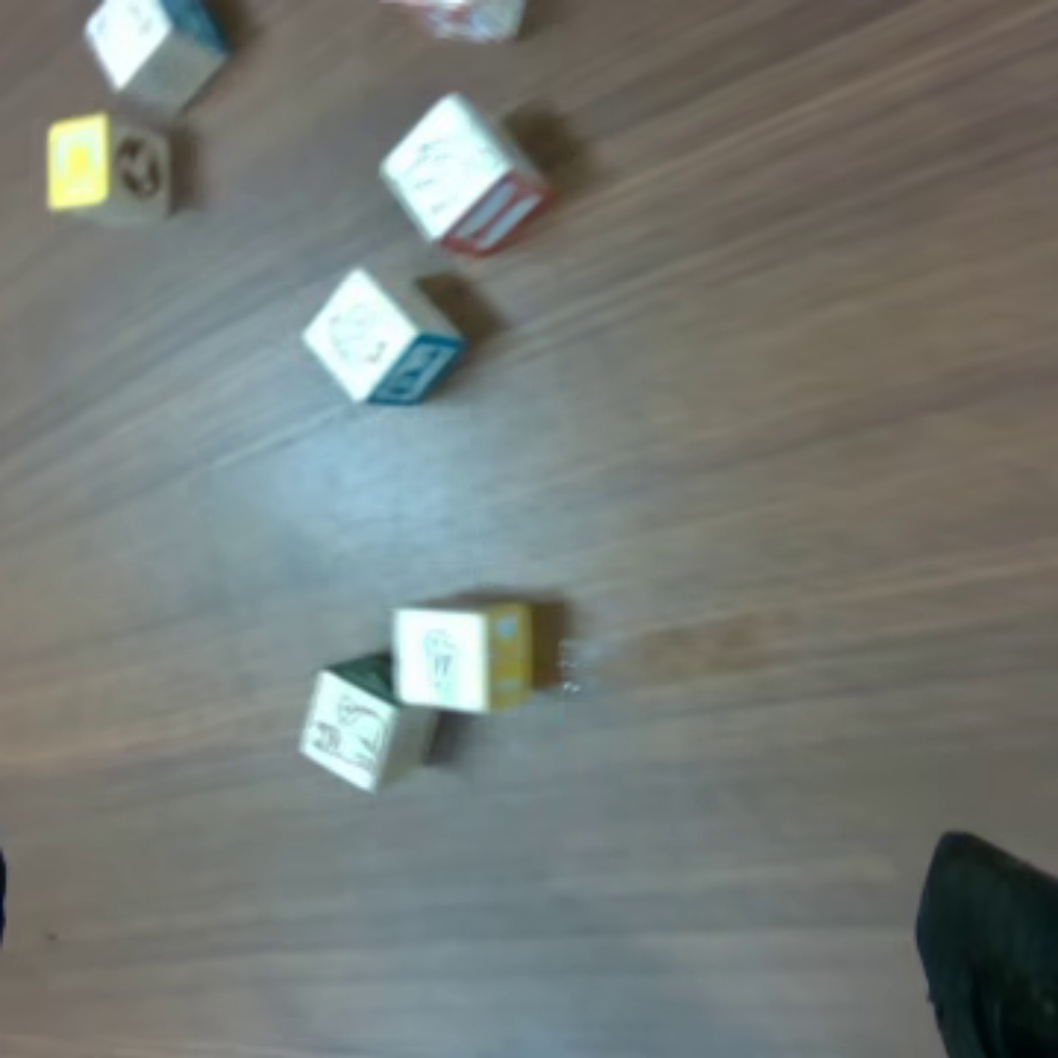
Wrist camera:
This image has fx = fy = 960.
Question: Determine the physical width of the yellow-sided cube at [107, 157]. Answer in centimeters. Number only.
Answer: 4.2

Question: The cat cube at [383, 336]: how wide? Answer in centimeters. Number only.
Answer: 4.2

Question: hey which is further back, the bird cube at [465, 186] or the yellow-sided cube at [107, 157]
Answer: yellow-sided cube

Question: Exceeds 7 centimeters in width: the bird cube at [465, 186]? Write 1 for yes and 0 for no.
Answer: 0

